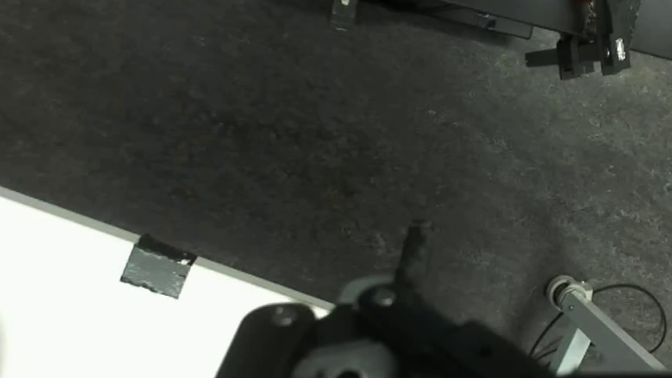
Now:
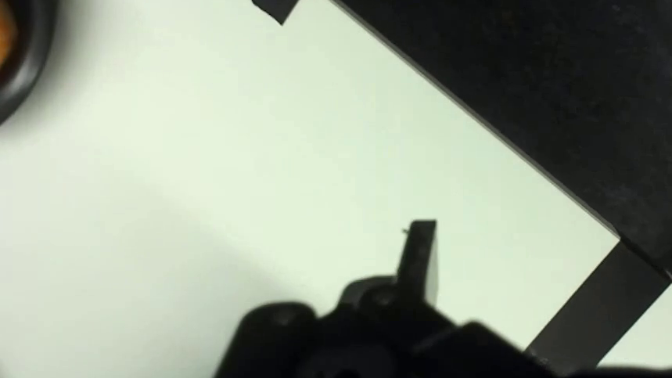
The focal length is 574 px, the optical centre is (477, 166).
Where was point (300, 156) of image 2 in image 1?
out of view
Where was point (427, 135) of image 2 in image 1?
hidden
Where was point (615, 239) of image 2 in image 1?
hidden
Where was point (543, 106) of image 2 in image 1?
[397, 207]
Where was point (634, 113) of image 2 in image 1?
[472, 190]
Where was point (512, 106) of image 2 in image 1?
[370, 215]
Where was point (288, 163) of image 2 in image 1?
out of view
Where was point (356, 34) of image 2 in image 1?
[238, 287]
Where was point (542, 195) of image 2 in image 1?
hidden
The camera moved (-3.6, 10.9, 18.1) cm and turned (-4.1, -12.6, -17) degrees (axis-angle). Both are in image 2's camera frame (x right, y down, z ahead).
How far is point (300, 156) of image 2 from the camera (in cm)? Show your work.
Same point in image 1: out of view, so can't triangulate
Depth by eye ≈ 40.0 cm
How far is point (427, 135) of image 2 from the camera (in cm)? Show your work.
Same point in image 1: hidden, so can't triangulate
Depth by eye ≈ 39.0 cm
